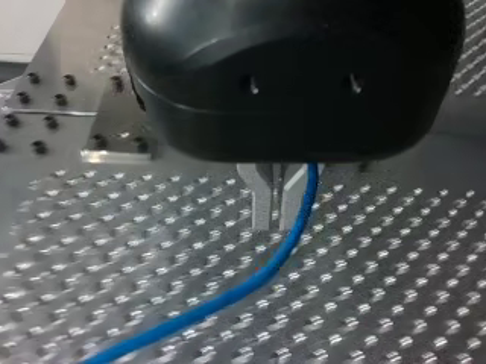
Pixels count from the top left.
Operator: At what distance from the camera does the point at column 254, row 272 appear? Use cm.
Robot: Estimated at 28.0 centimetres.
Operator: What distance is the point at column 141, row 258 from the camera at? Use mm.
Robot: It's roughly 280 millimetres from the lens.
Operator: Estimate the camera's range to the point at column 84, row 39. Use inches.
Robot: Approximately 18.2 inches.
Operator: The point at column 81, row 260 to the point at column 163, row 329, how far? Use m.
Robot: Close to 0.070 metres.
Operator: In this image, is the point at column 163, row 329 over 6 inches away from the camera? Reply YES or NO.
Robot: YES.
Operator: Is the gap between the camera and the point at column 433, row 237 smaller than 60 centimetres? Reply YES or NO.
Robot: YES.
